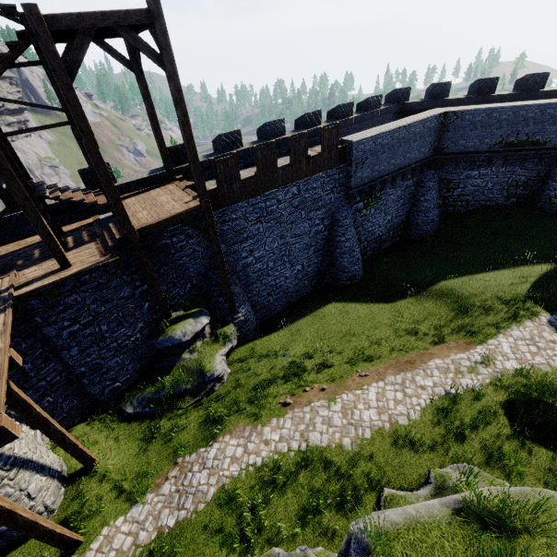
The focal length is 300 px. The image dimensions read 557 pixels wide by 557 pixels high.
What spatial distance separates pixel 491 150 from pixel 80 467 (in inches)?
1084

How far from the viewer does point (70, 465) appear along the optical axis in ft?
33.8

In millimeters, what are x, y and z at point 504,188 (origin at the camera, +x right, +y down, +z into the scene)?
(16251, -6487, 21539)

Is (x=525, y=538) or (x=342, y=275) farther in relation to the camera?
(x=342, y=275)

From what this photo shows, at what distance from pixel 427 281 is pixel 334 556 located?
15027 mm

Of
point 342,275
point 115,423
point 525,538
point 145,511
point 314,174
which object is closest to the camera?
point 525,538

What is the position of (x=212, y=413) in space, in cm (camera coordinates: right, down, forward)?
(-275, 559, 1225)

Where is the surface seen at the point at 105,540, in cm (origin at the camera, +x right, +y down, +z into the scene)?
(-525, 793, 891)

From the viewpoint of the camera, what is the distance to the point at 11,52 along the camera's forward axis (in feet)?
23.3

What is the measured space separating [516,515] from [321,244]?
1507 cm

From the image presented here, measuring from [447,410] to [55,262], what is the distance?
15028 millimetres

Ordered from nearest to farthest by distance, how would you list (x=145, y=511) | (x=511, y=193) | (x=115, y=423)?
(x=145, y=511)
(x=115, y=423)
(x=511, y=193)

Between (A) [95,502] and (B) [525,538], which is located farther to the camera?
(A) [95,502]

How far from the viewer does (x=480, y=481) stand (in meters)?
8.56

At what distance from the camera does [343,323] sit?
55.0 ft

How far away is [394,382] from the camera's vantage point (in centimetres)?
1179

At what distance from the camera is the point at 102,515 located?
9432 millimetres

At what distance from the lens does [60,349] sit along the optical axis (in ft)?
34.7

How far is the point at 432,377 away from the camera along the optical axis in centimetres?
1177

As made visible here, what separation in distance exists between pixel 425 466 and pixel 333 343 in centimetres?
656

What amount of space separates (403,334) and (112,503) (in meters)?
13.7

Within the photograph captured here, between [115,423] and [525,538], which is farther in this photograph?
[115,423]

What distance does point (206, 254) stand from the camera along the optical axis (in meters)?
14.0
